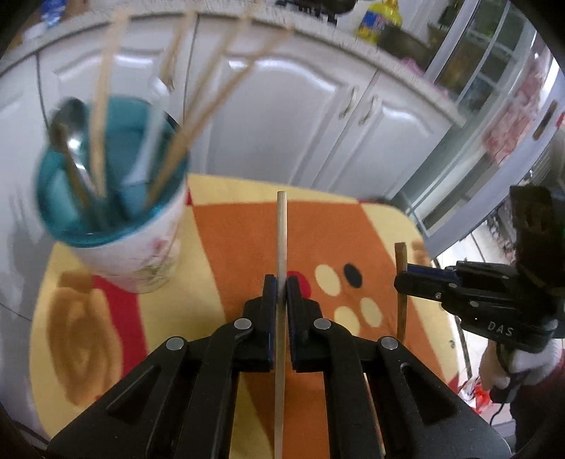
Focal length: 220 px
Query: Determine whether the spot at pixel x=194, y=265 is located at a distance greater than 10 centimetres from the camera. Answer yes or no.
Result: Yes
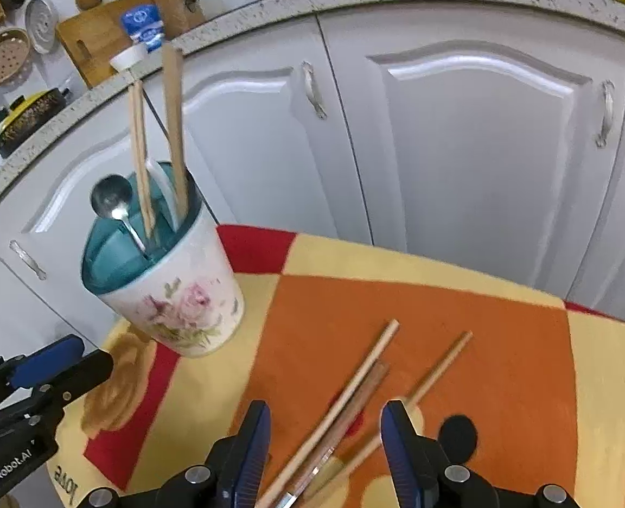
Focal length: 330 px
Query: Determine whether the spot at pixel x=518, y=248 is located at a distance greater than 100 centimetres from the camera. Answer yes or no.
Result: No
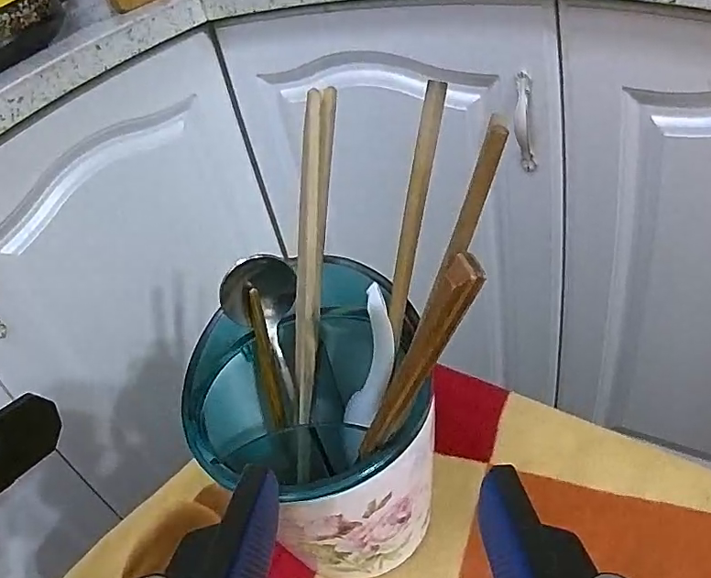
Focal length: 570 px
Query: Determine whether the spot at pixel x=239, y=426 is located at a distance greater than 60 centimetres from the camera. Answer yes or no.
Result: No
